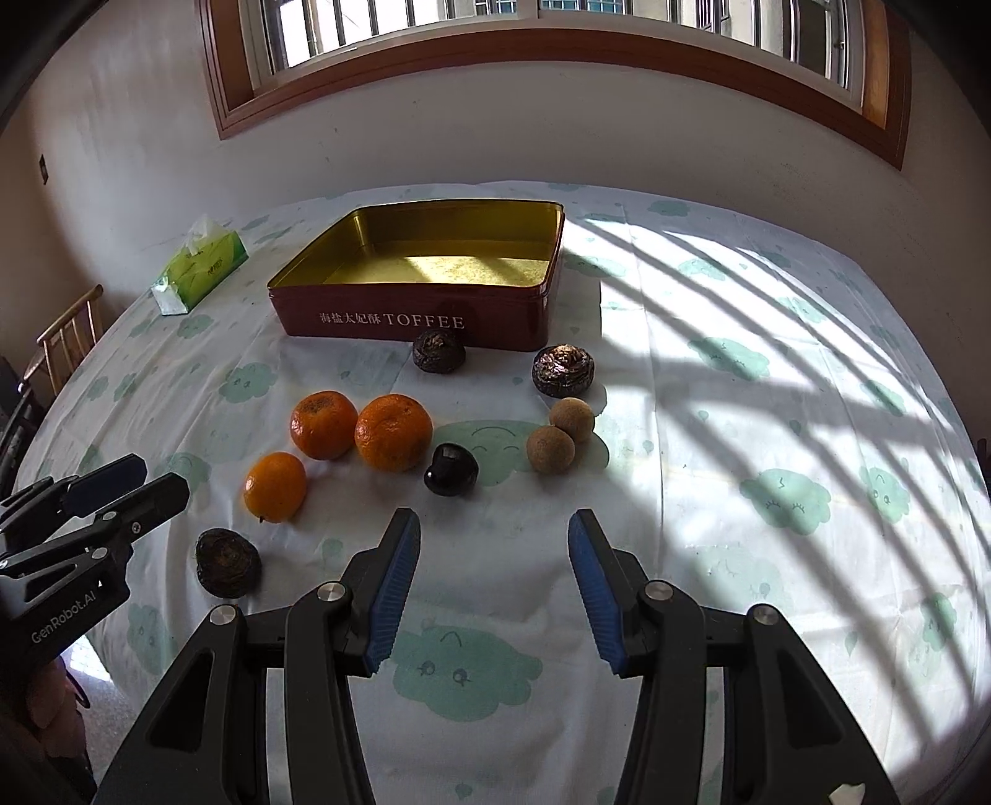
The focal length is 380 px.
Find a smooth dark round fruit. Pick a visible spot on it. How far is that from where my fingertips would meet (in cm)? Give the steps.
Where the fingertips would meet: pixel (495, 524), depth ≈ 12.9 cm
Smooth dark round fruit: pixel (452, 474), depth ≈ 18.3 cm
Ahead = object depth − fingertip depth = 18.3 − 12.9 = 5.4 cm
Right of the fingertips ≈ -2.1 cm
Down from the fingertips ≈ -1.0 cm
Distance = √(ahead² + right² + down²) = √(5.4² + (-2.1)² + (-1.0)²) = 5.9 cm
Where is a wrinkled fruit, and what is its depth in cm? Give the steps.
Pixel: (562, 370)
Opposite edges: (532, 371), (593, 371)
Size in pixels = 593 − 532 = 61 px
Actual size ≈ 3.7 cm
Distance from the camera = focal length × actual size / size in pixels = 380 × 3.7 / 61 = 23.0 cm
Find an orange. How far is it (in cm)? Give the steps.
Pixel: (394, 431)
Opposite edges: (383, 470), (403, 395)
Size in pixels = √((403 − 383)² + (470 − 395)²) = 78 px
Actual size ≈ 4.0 cm
Distance from the camera = focal length × actual size / size in pixels = 380 × 4.0 / 78 = 19.5 cm
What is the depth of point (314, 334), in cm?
29.0
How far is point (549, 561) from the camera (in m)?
0.168
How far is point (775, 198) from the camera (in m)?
0.472
